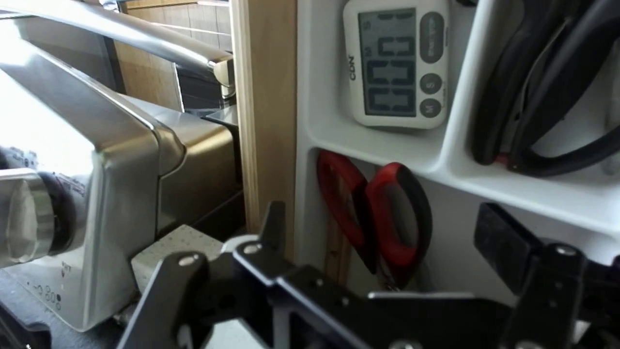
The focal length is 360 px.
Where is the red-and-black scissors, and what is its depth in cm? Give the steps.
Location: (371, 231)
Endpoints: (347, 158), (419, 263)
Span in the image = √((419 − 347)² + (263 − 158)²) = 127 px
Physical span ≈ 8.4 cm
Distance = focal length × physical span / span in the image = 360 × 8.4 / 127 = 23.8 cm
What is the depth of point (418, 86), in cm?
21.6
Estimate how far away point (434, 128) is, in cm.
22.8
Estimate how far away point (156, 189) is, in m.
0.21
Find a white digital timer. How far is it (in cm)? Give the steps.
Location: (395, 28)
Endpoints: (348, 64), (447, 64)
Span in the image = 447 − 348 = 99 px
Physical span ≈ 6.1 cm
Distance = focal length × physical span / span in the image = 360 × 6.1 / 99 = 22.2 cm
